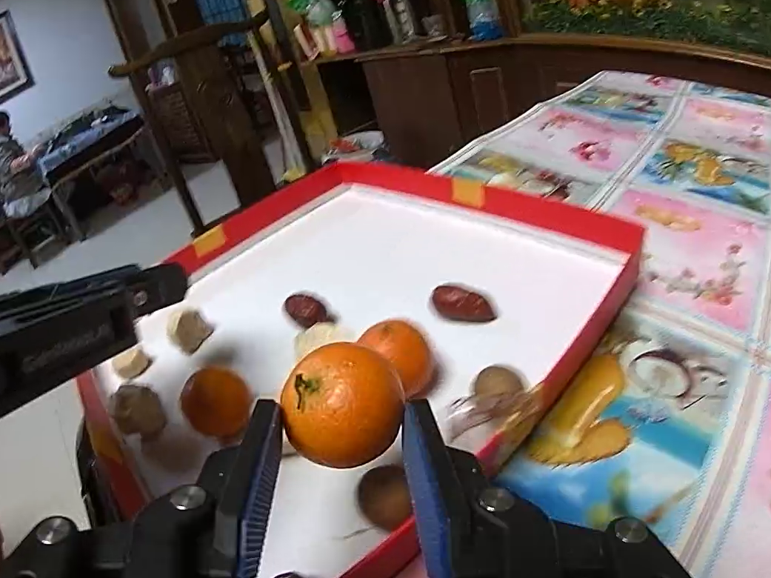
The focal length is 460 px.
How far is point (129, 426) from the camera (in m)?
0.199
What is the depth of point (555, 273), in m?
0.230
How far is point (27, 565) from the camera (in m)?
0.053
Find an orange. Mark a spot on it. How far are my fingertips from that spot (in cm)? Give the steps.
Where the fingertips would meet: at (342, 425), depth ≈ 12.9 cm
Orange: at (341, 398), depth ≈ 11.2 cm
Ahead = object depth - fingertip depth = 11.2 - 12.9 = -1.7 cm
Right of the fingertips ≈ 0.0 cm
Down from the fingertips ≈ -1.2 cm
Total distance = √(ahead² + right² + down²) = √((-1.7)² + 0.0² + (-1.2)²) = 2.1 cm
